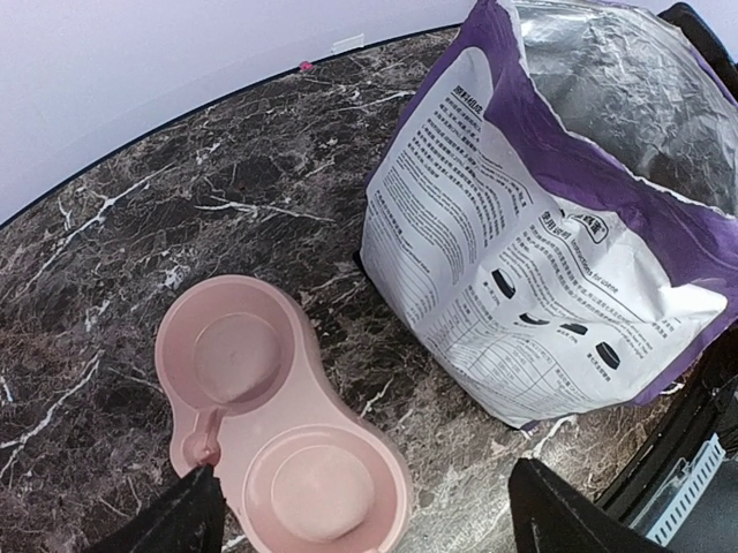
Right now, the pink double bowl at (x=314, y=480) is 26.7 cm from the gripper tips.
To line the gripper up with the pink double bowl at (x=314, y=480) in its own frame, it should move 4.4 cm left and 21.0 cm down.
